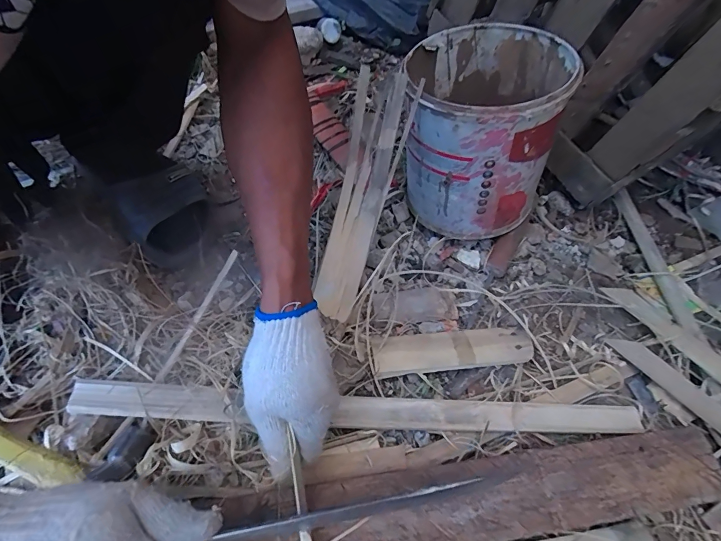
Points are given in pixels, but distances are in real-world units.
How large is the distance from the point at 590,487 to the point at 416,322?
225 mm

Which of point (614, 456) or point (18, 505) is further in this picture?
point (614, 456)

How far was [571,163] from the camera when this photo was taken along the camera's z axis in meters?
0.544

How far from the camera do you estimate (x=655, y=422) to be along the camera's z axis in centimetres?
42.2

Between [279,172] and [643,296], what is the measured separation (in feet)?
1.638

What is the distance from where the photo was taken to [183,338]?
15.49 inches

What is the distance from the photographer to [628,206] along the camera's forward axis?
59.1 cm

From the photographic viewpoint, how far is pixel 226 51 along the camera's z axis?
299mm

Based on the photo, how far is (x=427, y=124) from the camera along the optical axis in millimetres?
407

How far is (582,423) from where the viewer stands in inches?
16.06

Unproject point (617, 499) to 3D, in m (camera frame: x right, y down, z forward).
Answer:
(0.225, 0.200, 0.335)

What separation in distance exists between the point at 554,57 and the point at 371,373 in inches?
16.29

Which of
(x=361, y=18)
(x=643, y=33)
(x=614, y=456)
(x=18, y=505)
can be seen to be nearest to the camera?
(x=18, y=505)

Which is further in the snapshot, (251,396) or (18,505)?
(251,396)

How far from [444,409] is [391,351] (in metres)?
0.080

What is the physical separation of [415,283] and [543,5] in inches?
16.38

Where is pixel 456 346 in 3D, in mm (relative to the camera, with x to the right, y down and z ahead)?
(109, 86, 433)

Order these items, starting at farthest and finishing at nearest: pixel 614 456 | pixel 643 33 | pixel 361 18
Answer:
1. pixel 361 18
2. pixel 643 33
3. pixel 614 456

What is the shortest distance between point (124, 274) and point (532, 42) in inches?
21.36

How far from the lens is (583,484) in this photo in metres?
0.339

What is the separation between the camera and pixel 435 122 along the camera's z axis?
1.300 ft

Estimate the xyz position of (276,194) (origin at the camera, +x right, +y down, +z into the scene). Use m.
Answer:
(-0.069, -0.063, 0.315)

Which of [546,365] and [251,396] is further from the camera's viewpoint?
[546,365]
